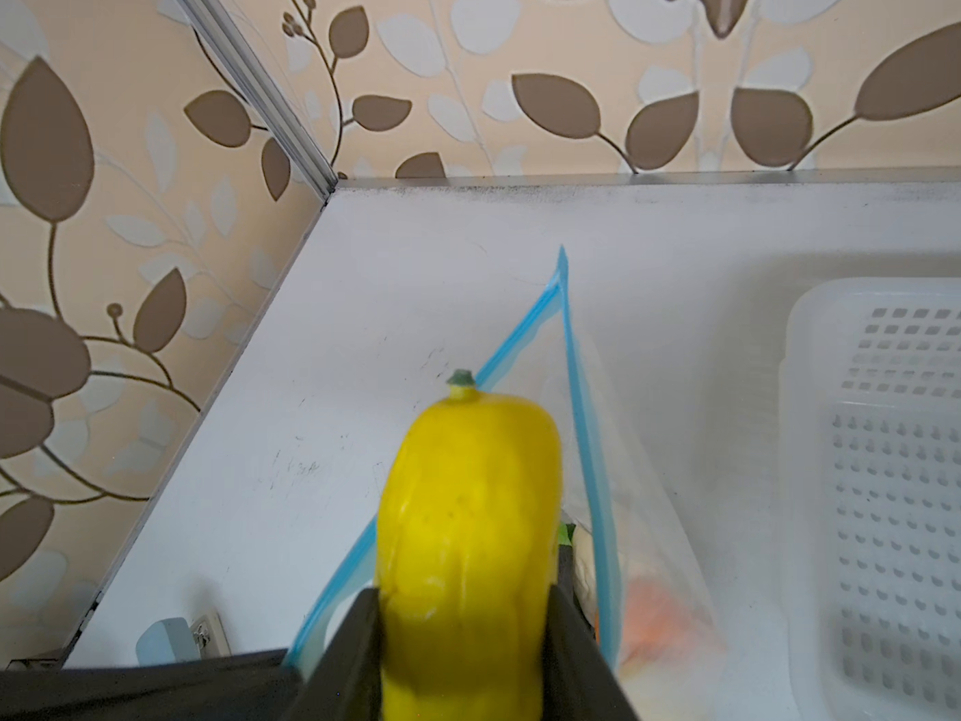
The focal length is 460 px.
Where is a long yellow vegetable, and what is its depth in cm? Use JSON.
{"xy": [469, 493], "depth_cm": 8.0}
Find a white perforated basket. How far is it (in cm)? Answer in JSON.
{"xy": [924, 484], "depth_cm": 32.2}
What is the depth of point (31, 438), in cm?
51.7
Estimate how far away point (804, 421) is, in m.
0.281
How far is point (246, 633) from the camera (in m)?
0.451
